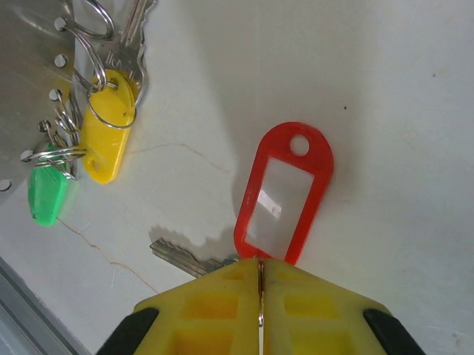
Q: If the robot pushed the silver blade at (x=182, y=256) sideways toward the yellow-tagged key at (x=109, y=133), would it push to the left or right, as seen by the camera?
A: left
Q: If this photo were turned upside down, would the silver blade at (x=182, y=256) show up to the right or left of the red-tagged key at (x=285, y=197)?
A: right
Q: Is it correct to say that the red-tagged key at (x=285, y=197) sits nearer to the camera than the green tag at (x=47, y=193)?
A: yes
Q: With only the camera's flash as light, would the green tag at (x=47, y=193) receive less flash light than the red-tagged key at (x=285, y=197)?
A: yes
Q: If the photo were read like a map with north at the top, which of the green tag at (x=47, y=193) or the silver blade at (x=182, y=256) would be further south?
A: the silver blade
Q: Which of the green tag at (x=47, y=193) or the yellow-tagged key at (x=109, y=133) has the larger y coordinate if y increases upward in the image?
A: the yellow-tagged key
